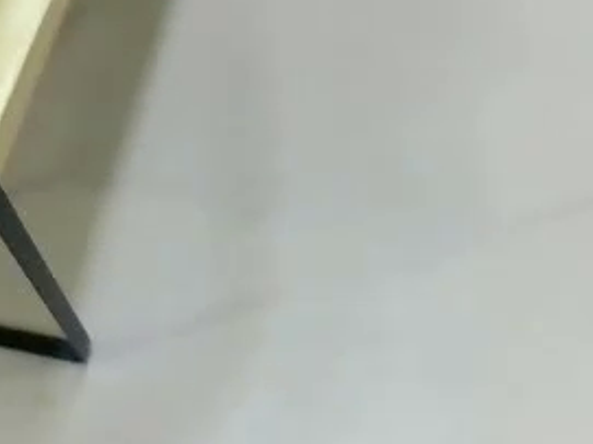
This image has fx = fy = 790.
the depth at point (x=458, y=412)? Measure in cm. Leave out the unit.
36.3

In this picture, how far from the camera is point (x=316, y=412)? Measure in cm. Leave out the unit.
36.1

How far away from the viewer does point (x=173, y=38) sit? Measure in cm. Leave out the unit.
46.7

